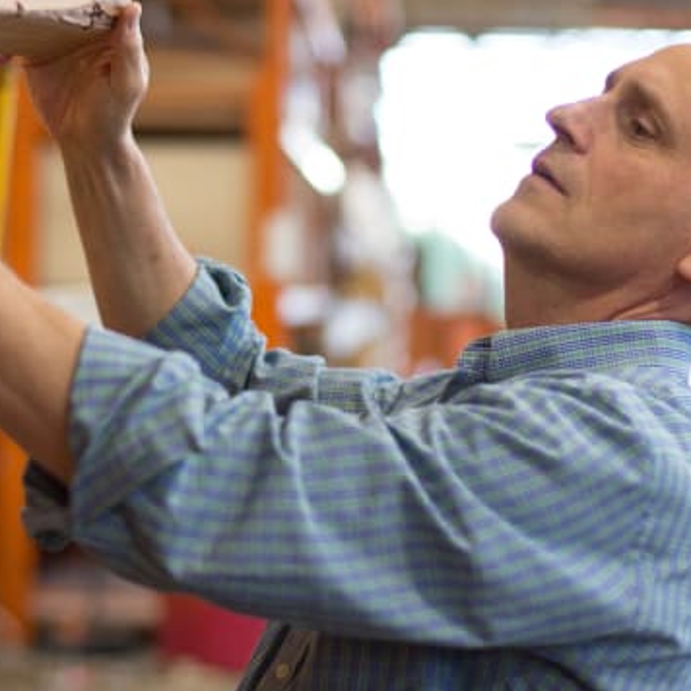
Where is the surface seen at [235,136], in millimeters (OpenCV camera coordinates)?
(-461, -878, 6671)

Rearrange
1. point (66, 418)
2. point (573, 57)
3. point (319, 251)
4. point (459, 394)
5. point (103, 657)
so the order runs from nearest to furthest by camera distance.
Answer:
point (66, 418) < point (459, 394) < point (103, 657) < point (319, 251) < point (573, 57)

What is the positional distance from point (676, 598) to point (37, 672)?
4.48m

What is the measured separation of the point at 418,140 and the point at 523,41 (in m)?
2.45

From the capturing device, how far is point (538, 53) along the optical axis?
26.3m

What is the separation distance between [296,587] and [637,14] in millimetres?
23443

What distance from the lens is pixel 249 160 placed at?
6.20 meters

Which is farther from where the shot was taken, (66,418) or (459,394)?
(459,394)

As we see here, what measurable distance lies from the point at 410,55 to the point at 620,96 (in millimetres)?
24908

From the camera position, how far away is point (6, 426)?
130cm

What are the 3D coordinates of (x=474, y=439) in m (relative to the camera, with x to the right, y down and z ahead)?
(0.11, 0.08, 1.41)

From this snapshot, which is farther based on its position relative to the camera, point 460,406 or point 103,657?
point 103,657

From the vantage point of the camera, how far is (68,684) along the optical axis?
18.2ft

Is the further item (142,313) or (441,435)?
(142,313)

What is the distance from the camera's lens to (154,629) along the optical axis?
6.15 m

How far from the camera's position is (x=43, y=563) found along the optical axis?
6.99 m

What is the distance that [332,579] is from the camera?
133 centimetres

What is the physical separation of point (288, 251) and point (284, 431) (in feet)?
14.5

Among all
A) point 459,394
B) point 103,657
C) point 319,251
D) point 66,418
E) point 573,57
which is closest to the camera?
point 66,418

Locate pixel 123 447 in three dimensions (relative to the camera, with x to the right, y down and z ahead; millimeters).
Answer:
(-175, 80, 1256)

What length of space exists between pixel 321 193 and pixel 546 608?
23.3ft

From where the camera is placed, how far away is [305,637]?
5.45ft

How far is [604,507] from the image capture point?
4.63 feet
